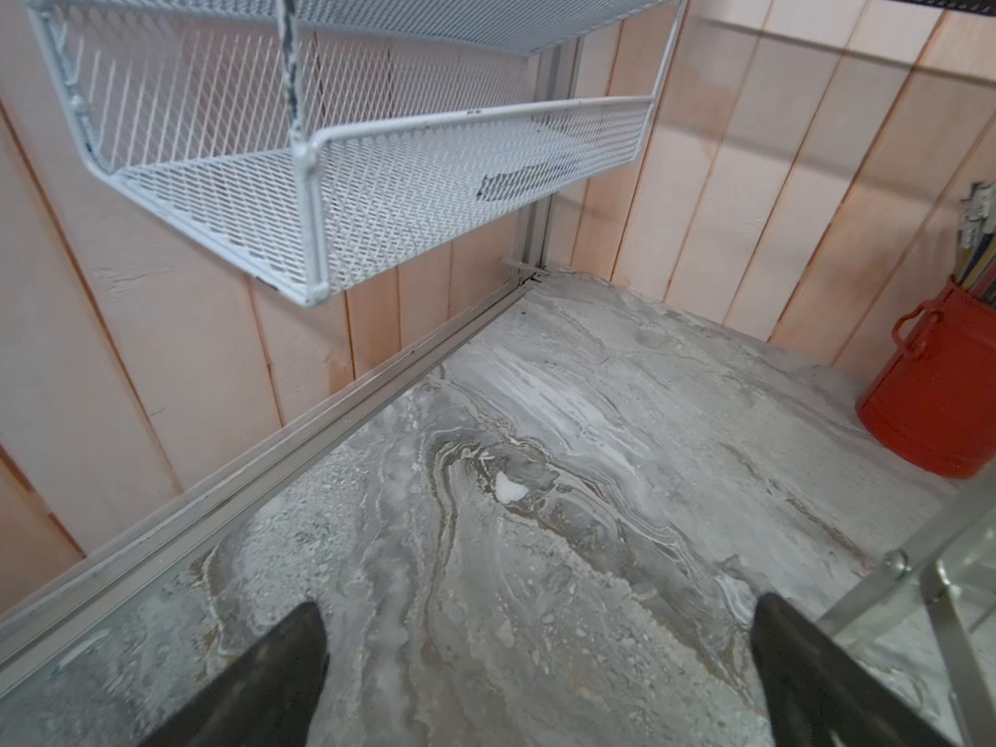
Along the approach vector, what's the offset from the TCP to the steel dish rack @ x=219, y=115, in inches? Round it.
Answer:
6
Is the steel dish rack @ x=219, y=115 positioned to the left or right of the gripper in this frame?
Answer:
left
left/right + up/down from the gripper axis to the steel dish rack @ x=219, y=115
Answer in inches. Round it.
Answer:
left: 5, up: 4
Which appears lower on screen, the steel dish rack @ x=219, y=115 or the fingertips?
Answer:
the fingertips
